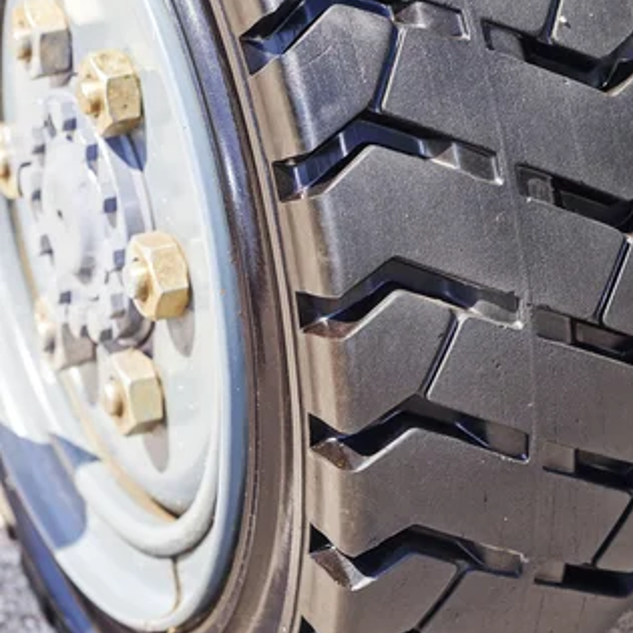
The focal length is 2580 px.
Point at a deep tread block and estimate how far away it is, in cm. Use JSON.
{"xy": [447, 232], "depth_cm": 90.0}
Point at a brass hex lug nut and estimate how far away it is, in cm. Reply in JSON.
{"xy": [157, 276], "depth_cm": 103.5}
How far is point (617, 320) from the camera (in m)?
0.933
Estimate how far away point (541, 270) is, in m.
0.914
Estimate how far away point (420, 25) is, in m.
0.898
